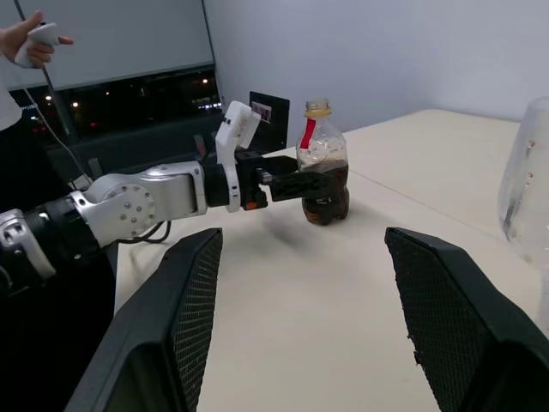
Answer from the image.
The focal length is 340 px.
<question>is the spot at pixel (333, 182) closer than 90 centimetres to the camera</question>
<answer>yes</answer>
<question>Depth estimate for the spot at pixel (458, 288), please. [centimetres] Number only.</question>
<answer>6.6</answer>
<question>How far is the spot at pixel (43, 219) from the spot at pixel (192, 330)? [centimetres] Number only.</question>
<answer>28.1</answer>
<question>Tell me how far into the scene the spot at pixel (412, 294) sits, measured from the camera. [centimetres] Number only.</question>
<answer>8.6</answer>
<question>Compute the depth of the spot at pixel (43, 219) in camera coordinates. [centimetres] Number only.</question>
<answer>28.7</answer>
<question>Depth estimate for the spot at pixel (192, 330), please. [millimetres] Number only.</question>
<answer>70</answer>
